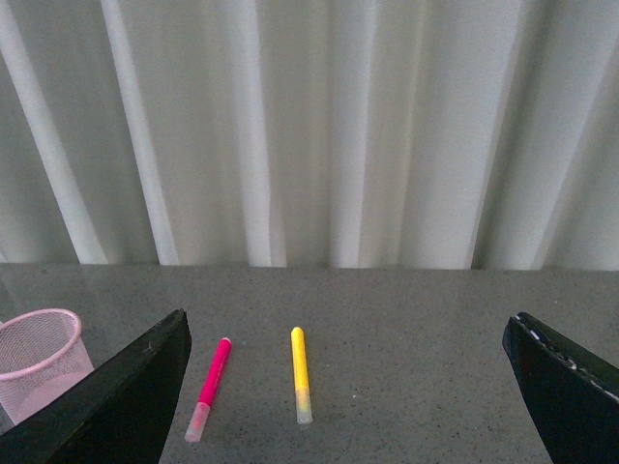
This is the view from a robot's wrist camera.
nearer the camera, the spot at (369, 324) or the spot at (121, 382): The spot at (121, 382)
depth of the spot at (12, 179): 61 cm
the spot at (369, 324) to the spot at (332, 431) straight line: 17 cm
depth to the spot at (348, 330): 51 cm
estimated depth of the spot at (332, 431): 39 cm
